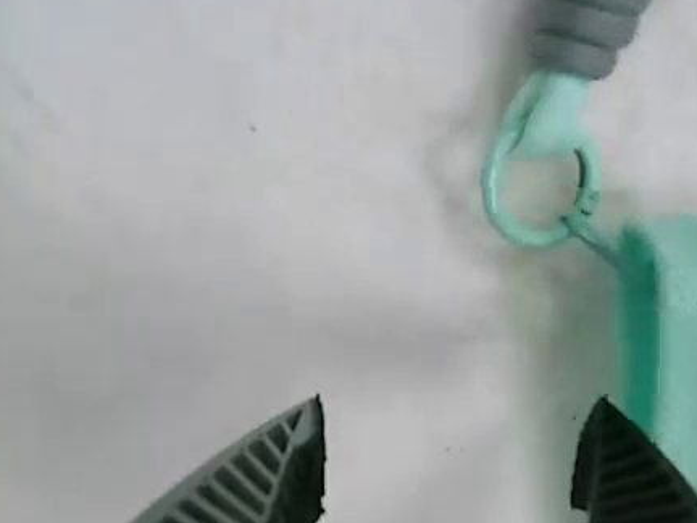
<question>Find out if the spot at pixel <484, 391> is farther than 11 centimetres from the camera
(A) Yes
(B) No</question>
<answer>A</answer>
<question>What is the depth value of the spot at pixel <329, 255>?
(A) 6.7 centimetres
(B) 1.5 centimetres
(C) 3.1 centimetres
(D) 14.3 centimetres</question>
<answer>D</answer>
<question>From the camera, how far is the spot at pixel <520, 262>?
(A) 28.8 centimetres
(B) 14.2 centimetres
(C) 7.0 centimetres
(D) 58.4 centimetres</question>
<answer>B</answer>
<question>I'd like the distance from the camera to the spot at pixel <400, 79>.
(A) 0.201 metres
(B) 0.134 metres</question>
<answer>B</answer>
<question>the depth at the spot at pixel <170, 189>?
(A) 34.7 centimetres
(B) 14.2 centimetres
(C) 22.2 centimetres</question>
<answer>B</answer>
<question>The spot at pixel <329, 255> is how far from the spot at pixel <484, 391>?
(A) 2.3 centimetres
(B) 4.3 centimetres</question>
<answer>B</answer>
